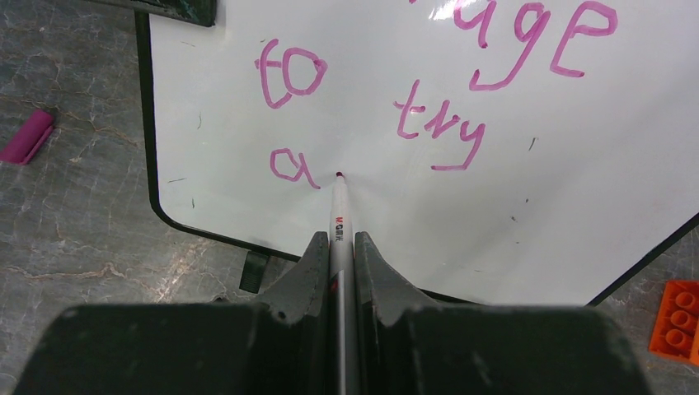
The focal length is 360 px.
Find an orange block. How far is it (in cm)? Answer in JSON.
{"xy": [676, 333], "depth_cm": 27.6}
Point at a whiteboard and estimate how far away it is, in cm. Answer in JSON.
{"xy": [523, 188], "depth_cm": 19.0}
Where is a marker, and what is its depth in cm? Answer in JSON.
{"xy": [343, 350], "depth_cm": 8.6}
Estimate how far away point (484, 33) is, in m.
0.147
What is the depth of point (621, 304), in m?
0.289
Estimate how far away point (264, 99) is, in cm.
17.3
